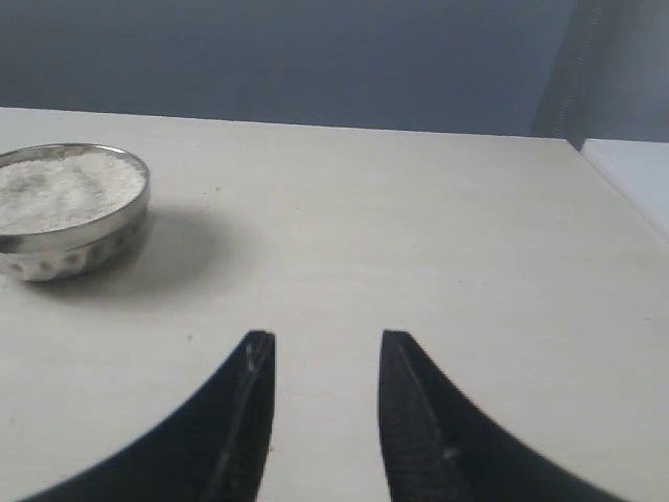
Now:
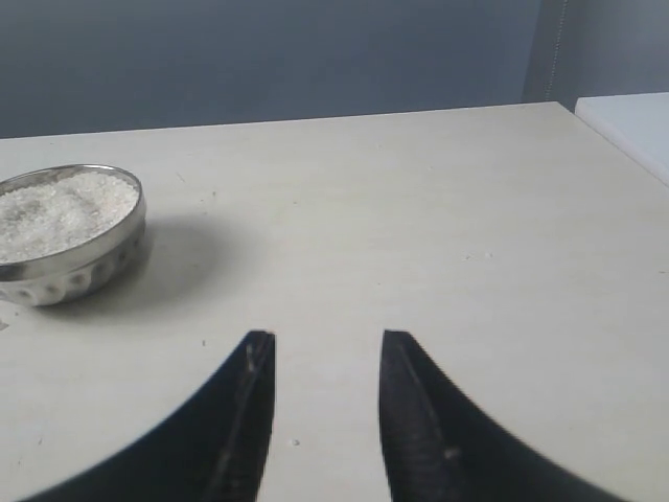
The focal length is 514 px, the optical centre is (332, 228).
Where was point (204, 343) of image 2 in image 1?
[192, 338]
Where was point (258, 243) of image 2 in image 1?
[257, 243]
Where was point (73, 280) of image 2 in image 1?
[68, 259]
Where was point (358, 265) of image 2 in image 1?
[354, 277]
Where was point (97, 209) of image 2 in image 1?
[101, 191]
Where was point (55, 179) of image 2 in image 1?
[63, 155]
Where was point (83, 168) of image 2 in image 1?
[92, 148]
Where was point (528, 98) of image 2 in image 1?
[536, 133]
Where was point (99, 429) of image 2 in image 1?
[77, 412]
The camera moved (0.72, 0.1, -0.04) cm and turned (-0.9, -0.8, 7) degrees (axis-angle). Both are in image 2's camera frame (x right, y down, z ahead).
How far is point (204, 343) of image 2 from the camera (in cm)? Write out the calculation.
In image 1: (192, 338)
Lens distortion: small
Without the rotation = (192, 338) rotated by (0.9, 0.8, -7) degrees = (214, 345)
Parallax in x = 214 - 204 = 10 px
Pixels from centre = 214 - 332 = -118 px
Depth = (focal length · move right - pixels from centre · move ahead) / parallax = (514 · 0.72 - (-118) · (-0.04)) / 10 = (370.08 - 4.72) / 10 = 365.36 / 10 = 36.5 cm
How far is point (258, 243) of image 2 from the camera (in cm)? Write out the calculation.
In image 1: (257, 243)
Lens distortion: small
Without the rotation = (257, 243) rotated by (0.9, 0.8, -7) degrees = (266, 243)
Parallax in x = 266 - 258 = 8 px, too small to triangulate
Estimated depth ≈ 45.8 cm
